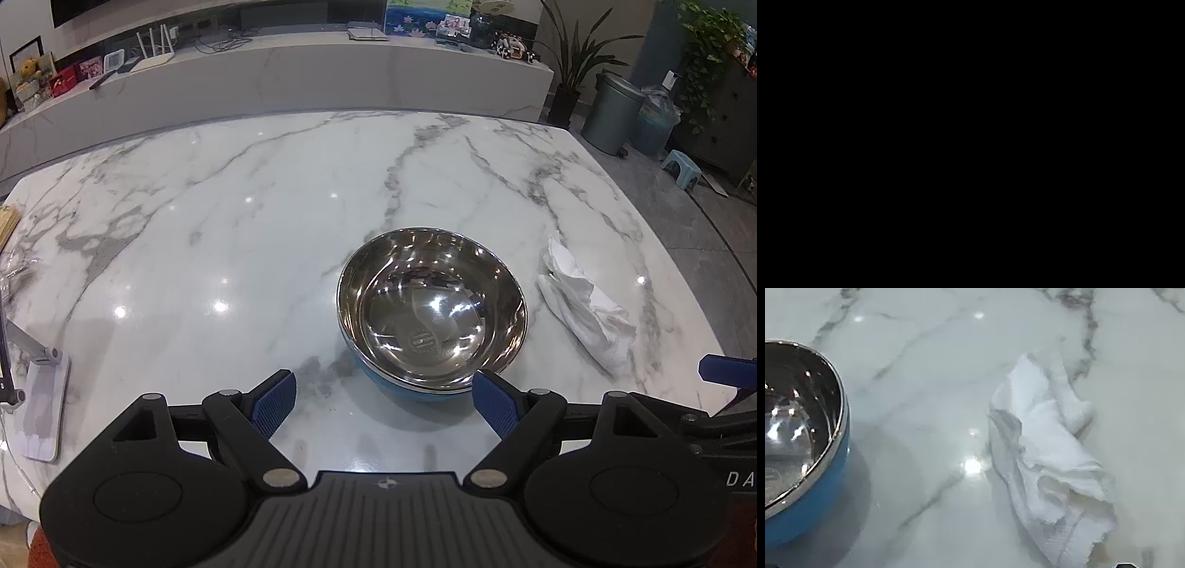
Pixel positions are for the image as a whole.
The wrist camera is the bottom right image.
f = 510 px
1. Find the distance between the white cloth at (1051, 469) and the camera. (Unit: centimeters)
Roughly 25.3 cm.
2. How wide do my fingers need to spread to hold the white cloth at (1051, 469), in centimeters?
I'd estimate 5.0 cm.
